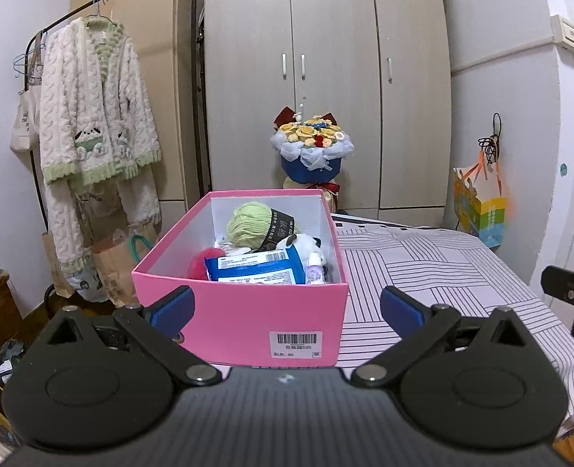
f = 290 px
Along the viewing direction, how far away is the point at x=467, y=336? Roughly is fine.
About 8 centimetres.

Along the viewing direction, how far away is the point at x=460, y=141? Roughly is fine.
About 108 centimetres.

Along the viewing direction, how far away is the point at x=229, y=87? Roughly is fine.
About 104 centimetres.

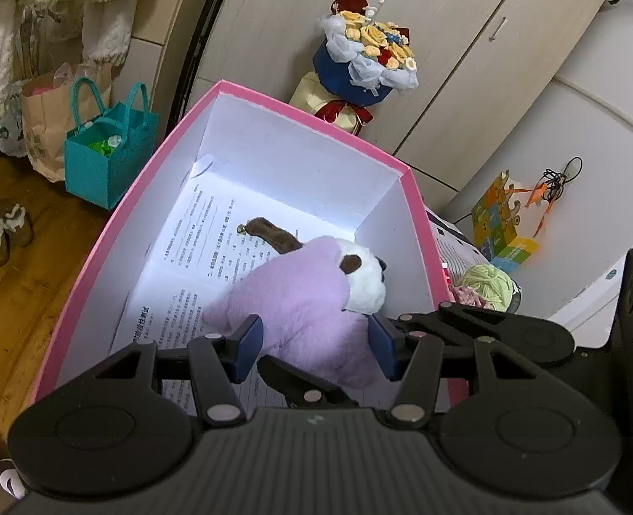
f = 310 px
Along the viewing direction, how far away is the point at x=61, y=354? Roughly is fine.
About 9 centimetres.

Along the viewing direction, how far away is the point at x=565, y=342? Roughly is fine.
About 11 centimetres.

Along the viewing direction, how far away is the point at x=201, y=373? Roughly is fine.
About 8 centimetres.

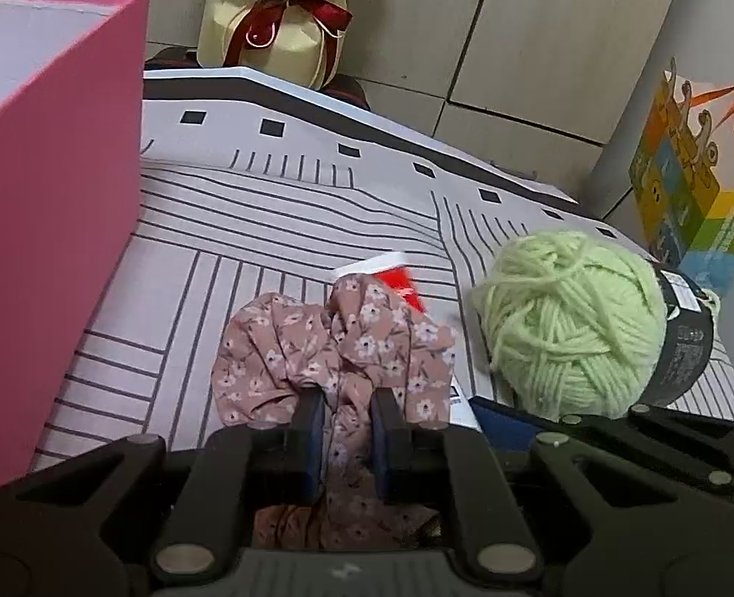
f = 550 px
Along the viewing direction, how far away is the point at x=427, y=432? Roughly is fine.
About 11 centimetres.

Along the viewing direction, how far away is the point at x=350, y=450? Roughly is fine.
About 13 centimetres.

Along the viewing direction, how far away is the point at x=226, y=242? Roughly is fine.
About 26 centimetres.

